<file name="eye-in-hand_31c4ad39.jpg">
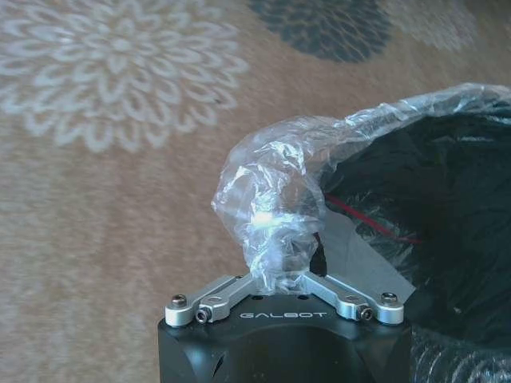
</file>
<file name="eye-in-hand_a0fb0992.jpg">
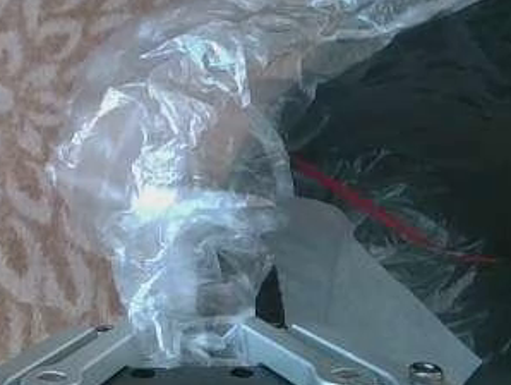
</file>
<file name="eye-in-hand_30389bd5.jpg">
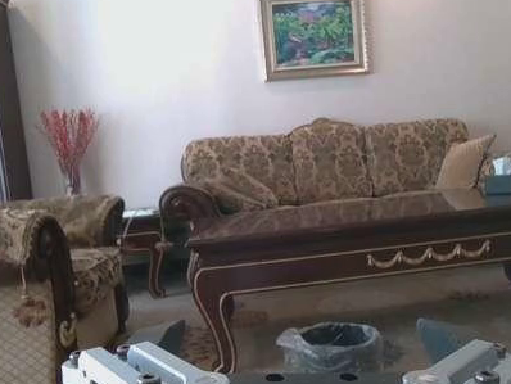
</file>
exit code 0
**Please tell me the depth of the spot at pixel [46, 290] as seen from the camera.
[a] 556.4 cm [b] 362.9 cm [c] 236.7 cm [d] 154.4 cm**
[d] 154.4 cm

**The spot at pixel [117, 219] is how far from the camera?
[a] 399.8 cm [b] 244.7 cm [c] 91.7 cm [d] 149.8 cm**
[b] 244.7 cm

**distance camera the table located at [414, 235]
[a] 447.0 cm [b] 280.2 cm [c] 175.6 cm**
[c] 175.6 cm

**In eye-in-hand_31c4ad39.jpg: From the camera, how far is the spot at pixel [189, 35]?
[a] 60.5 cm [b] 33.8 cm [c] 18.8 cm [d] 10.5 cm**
[a] 60.5 cm

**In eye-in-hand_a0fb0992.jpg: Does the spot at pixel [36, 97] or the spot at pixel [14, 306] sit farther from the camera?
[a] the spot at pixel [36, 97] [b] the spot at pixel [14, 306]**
[a] the spot at pixel [36, 97]

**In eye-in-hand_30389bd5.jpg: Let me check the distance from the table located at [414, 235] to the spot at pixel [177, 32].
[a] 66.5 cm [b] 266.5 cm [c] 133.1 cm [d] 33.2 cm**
[b] 266.5 cm

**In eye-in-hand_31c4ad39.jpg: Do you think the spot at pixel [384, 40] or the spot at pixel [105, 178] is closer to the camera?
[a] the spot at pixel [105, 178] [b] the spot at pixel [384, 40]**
[a] the spot at pixel [105, 178]

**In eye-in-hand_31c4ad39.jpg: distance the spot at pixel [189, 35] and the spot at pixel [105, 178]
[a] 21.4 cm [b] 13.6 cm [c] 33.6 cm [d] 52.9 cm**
[c] 33.6 cm

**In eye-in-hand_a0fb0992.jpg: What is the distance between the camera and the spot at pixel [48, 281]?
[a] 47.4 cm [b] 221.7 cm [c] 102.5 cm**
[a] 47.4 cm

